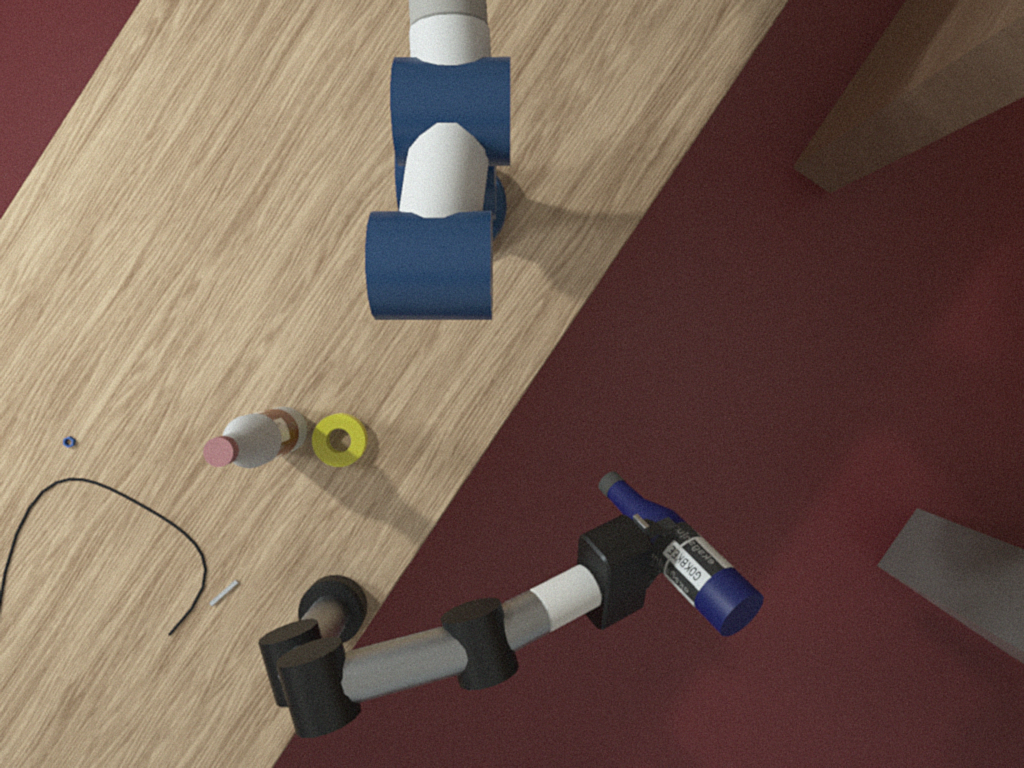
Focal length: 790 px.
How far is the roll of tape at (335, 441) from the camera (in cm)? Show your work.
Physical size ≈ 7.0 cm
Opposite edges: (315, 452), (364, 427)
Size in the image = √((364 − 315)² + (452 − 427)²) = 55 px
Distance from the camera = focal length × physical size / size in the image = 790 × 7.0 / 55 = 100.5 cm
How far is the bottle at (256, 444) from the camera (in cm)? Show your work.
Physical size ≈ 5.7 cm
Opposite edges: (245, 415), (264, 463)
Size in the image = √((264 − 245)² + (463 − 415)²) = 52 px
Distance from the camera = focal length × physical size / size in the image = 790 × 5.7 / 52 = 86.6 cm
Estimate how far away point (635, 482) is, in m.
1.68
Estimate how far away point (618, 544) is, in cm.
82.5
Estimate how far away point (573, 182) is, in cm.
101.5
